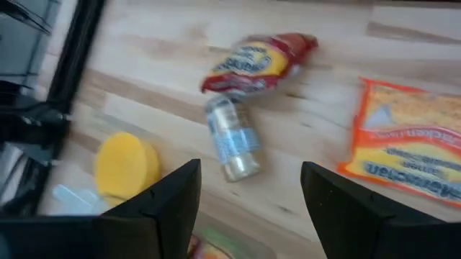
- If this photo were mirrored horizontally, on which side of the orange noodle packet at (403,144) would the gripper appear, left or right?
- right
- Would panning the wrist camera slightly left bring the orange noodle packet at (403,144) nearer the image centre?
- no
